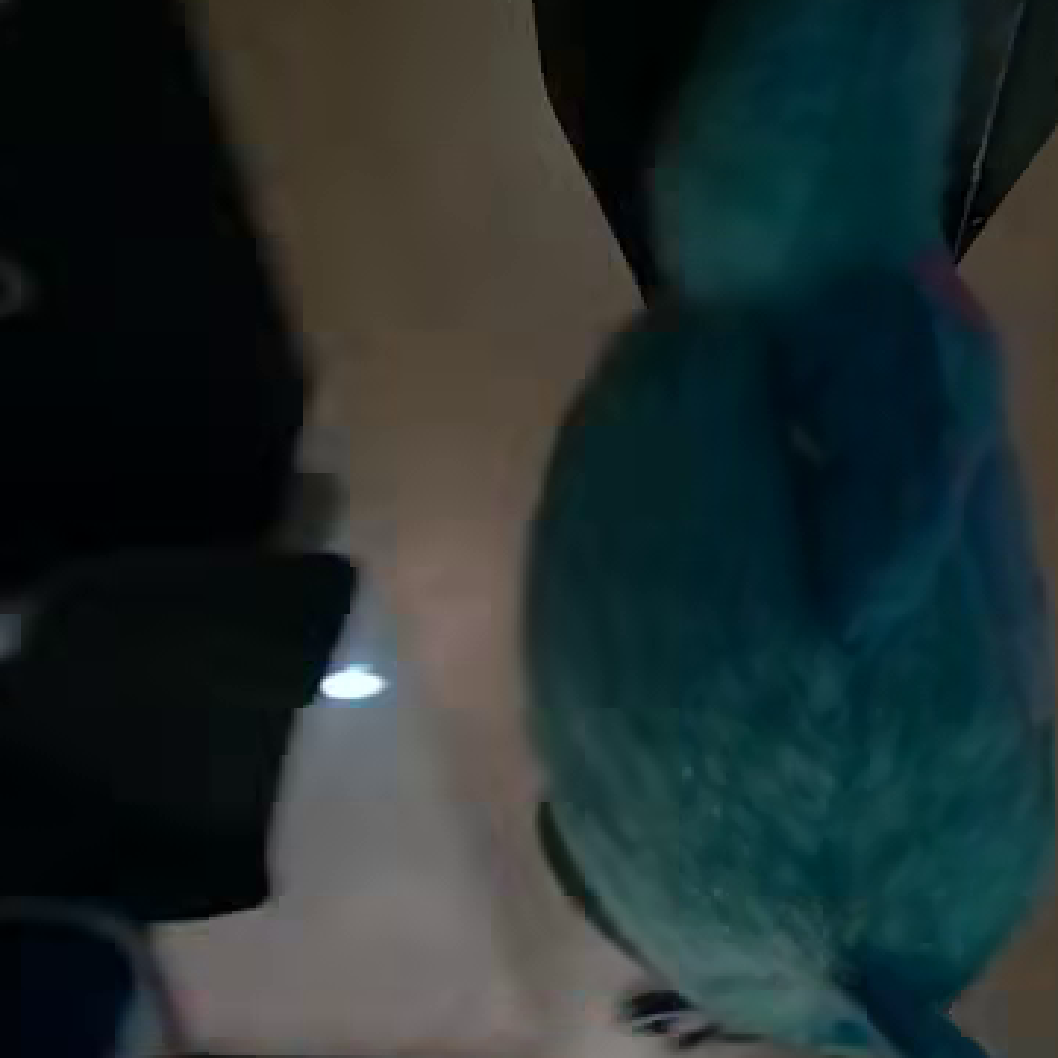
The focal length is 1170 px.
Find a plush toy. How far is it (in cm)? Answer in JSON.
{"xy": [792, 648], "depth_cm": 6.6}
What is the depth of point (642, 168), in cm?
7.2
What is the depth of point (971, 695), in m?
0.070
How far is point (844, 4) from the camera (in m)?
0.060
